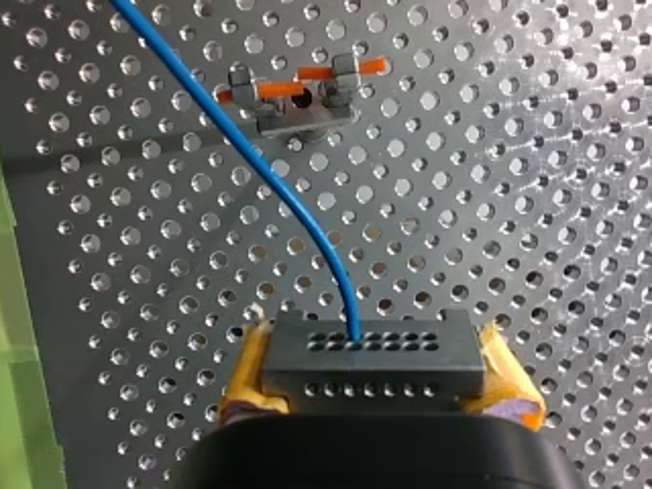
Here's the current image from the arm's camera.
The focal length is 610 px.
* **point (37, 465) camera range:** 13 in.
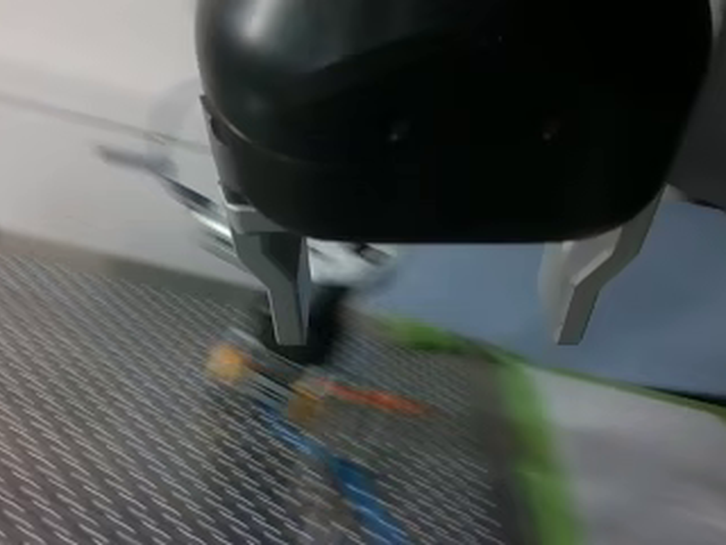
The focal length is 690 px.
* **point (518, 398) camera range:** 26 in.
